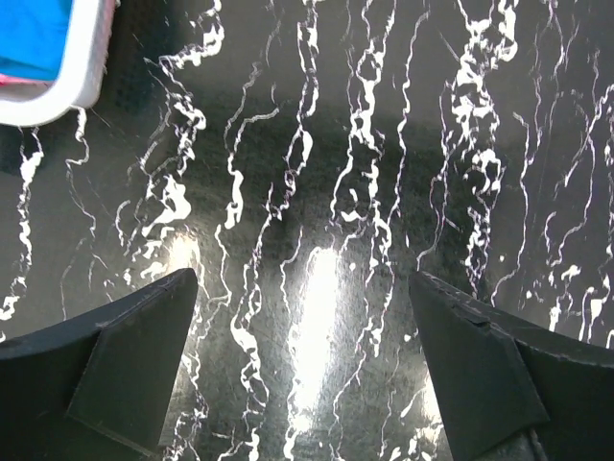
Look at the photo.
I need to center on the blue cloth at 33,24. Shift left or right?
Left, as far as I can tell.
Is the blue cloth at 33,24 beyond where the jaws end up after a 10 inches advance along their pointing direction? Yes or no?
no
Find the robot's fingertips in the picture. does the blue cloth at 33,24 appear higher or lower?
In the picture, the blue cloth at 33,24 appears higher than the robot's fingertips.
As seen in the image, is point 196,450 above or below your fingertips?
In the image, point 196,450 is below the fingertips.
